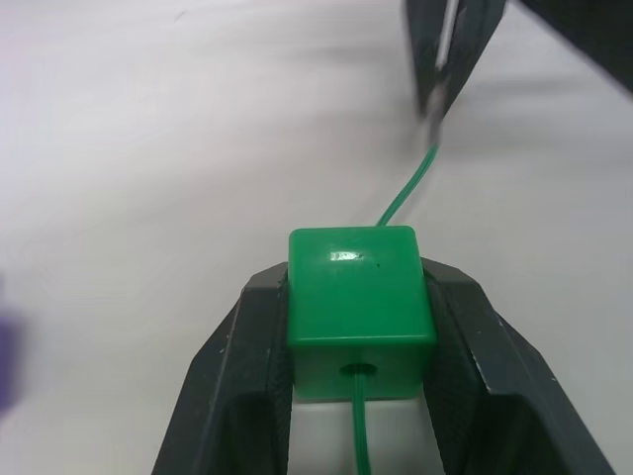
The dark green block at (361, 297) — depth? Report lengths in centimeters. Format: JSON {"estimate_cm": 7.6}
closest to cam between the point at (404, 315) and the point at (489, 27)? Format: JSON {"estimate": "point at (404, 315)"}
how far away is the point at (432, 327) from the camera in this shot
Report lengths in centimeters. Format: JSON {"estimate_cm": 7.2}
